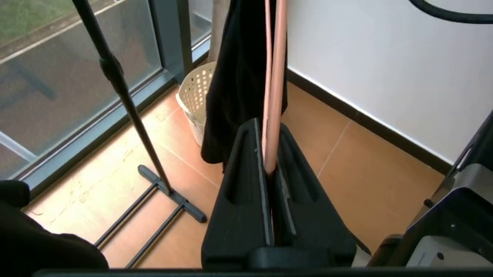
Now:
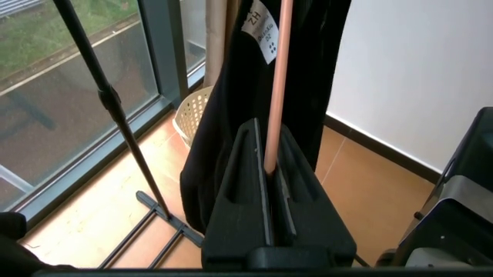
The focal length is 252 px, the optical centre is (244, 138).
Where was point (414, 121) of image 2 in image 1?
[423, 106]
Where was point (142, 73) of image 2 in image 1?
[145, 44]
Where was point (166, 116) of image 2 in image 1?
[169, 90]
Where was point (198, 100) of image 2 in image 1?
[202, 75]
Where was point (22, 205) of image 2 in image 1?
[26, 174]
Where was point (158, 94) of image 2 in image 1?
[161, 67]
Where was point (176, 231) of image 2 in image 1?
[177, 205]
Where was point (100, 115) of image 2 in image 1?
[102, 87]
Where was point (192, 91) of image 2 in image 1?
[196, 65]
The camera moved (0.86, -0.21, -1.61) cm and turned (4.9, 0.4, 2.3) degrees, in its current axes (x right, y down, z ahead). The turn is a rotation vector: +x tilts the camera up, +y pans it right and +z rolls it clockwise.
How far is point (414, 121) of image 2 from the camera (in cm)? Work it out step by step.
In image 1: (423, 106)
Lens distortion: small
Corrected for the turn = (423, 106) rotated by (-4.9, -0.4, -2.3) degrees = (418, 121)
Shift in x = 418 - 414 = 4 px, too small to triangulate
Depth by eye ≈ 125.2 cm
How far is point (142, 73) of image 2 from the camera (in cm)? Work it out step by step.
In image 1: (145, 44)
Lens distortion: small
Corrected for the turn = (145, 44) rotated by (-4.9, -0.4, -2.3) degrees = (142, 72)
Shift in y = 72 - 73 = -1 px, too small to triangulate
Depth by eye ≈ 133.3 cm
